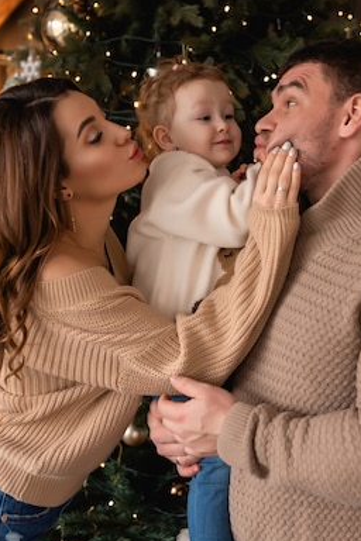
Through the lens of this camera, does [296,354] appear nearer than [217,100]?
Yes

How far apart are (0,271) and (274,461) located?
0.57 m

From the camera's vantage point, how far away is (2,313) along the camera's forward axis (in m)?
1.52

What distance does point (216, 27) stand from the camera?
7.91ft

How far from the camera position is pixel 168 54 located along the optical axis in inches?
96.7

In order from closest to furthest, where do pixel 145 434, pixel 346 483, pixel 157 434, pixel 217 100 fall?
pixel 346 483 < pixel 157 434 < pixel 217 100 < pixel 145 434

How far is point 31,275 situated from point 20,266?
0.02 meters

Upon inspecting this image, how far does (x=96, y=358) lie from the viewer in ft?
4.93

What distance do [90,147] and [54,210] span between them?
5.6 inches

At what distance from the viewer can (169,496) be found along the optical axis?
2464mm

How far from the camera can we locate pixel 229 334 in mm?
1431

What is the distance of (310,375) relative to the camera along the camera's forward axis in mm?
1366

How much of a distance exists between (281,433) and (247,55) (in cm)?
135

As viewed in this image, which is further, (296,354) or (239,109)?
(239,109)

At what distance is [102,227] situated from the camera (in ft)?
5.63

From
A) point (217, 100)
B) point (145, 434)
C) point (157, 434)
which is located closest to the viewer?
point (157, 434)

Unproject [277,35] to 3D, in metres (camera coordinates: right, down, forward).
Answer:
(0.25, -0.61, 2.41)

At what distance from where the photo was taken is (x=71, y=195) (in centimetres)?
162

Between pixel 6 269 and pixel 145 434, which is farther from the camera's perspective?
pixel 145 434

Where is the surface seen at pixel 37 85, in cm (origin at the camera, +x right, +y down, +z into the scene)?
(-26, -33, 166)

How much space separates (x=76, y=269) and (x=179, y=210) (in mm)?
265

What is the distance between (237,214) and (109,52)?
97 centimetres

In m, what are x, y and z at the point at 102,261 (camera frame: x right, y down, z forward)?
(-0.15, -0.02, 1.74)
